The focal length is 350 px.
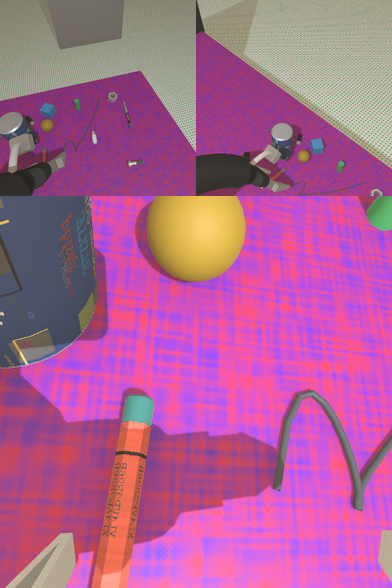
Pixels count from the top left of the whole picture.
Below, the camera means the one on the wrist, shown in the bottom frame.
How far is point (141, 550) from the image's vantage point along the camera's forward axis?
0.12m

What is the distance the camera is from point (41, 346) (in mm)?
120

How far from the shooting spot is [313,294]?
172 mm

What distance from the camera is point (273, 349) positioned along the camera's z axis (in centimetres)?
15.7

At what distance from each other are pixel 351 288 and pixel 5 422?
0.17m

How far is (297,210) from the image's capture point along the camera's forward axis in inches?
7.44

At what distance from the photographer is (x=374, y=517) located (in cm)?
14.1

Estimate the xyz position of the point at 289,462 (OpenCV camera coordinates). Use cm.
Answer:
(3.7, 2.8, 14.1)

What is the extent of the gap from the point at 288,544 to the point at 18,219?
12.9 cm

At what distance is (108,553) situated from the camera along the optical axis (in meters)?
0.11

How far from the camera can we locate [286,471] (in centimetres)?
14.0

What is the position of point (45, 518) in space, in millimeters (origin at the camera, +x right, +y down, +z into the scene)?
(-50, 42, 117)

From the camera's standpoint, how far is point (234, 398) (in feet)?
0.48

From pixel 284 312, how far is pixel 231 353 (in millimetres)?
36

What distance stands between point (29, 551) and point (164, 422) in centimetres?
6.2

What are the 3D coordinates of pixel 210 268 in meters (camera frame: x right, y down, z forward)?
(0.006, -0.048, 0.138)
